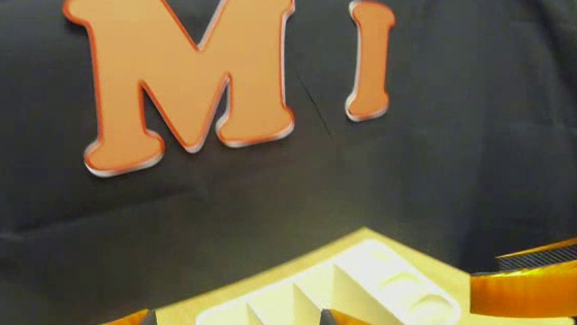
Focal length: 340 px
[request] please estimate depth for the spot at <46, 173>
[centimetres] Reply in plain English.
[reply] From where the picture was taken, the spot at <46, 173> is about 39.0 centimeters away.
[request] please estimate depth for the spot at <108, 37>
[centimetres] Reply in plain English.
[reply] From where the picture was taken, the spot at <108, 37> is about 37.4 centimeters away.
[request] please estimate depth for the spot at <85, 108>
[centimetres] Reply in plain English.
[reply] From where the picture was taken, the spot at <85, 108> is about 39.2 centimeters away.
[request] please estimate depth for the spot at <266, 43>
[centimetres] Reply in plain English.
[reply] From where the picture was taken, the spot at <266, 43> is about 50.4 centimeters away.
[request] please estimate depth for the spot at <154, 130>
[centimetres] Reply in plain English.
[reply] From where the picture was taken, the spot at <154, 130> is about 46.3 centimeters away.
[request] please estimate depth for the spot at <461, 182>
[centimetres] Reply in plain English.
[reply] From where the picture was taken, the spot at <461, 182> is about 90.2 centimeters away.
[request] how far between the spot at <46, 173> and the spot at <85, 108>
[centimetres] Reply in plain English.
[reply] Measured point to point, the spot at <46, 173> and the spot at <85, 108> are 12.7 centimeters apart.
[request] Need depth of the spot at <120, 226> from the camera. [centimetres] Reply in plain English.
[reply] Seen from the camera, the spot at <120, 226> lies at a depth of 48.8 centimeters.
